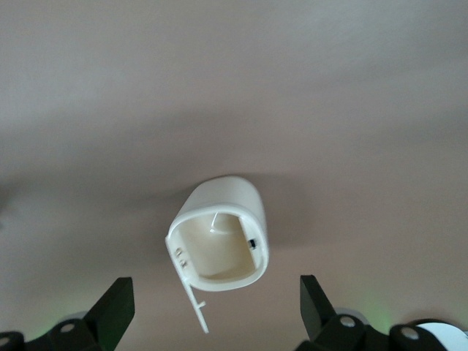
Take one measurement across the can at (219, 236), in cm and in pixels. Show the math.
Actual span ≈ 16.2 cm
Endpoints: (197, 187), (242, 287)
Apparent span = √((242 - 197)² + (287 - 187)²) = 110 px
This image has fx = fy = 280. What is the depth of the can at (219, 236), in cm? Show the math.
Distance from the camera = focal length × actual span / apparent span = 280 × 16.2 / 110 = 41.2 cm
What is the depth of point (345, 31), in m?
0.386
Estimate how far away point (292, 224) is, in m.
0.505
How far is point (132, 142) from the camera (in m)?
0.470
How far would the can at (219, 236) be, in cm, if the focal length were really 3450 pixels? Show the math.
Distance from the camera = focal length × actual span / apparent span = 3450 × 16.2 / 110 = 508.1 cm
